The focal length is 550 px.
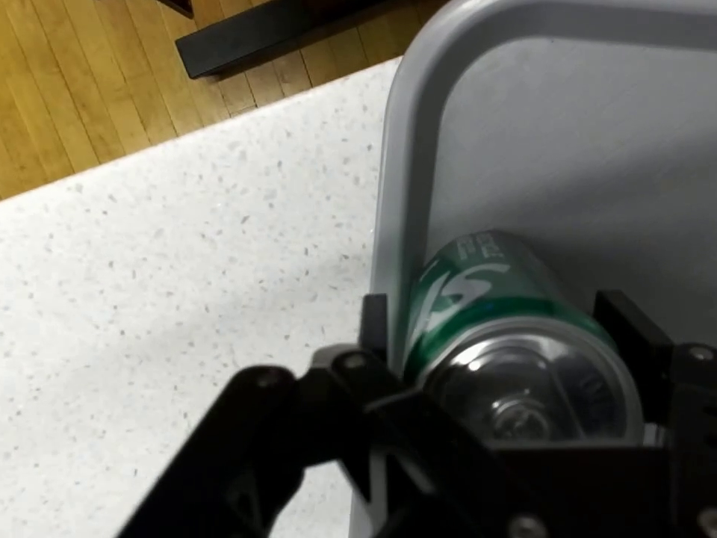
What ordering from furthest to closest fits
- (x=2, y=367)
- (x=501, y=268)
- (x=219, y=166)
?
(x=2, y=367)
(x=219, y=166)
(x=501, y=268)

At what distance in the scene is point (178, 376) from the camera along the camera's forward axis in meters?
0.255

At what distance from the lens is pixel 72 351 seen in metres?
0.258

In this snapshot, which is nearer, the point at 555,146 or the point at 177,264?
the point at 555,146

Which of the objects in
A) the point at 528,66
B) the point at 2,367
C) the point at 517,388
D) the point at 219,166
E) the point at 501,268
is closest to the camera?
the point at 517,388

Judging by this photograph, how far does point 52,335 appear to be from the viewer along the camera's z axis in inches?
10.14

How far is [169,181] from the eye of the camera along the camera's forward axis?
0.238 metres

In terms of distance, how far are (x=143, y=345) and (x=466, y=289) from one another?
165 mm

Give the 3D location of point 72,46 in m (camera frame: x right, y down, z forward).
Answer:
(-0.600, -0.469, 1.193)

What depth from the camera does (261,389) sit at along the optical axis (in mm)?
113

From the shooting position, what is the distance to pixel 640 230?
217 millimetres

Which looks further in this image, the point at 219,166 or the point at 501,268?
the point at 219,166

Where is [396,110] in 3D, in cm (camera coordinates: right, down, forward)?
(1.5, -5.9, 20.4)

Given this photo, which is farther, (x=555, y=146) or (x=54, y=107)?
(x=54, y=107)

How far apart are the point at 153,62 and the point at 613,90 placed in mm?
1157

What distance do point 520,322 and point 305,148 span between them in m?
0.132

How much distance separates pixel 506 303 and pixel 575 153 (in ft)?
0.360

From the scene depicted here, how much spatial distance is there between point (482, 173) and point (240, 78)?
3.412ft

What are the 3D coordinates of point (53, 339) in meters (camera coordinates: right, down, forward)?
(-0.138, 0.032, 0.258)

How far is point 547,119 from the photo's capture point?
216 millimetres

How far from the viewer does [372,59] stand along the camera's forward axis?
1.109m

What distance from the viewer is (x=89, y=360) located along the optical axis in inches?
10.16

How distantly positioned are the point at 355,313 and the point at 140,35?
3.770 feet
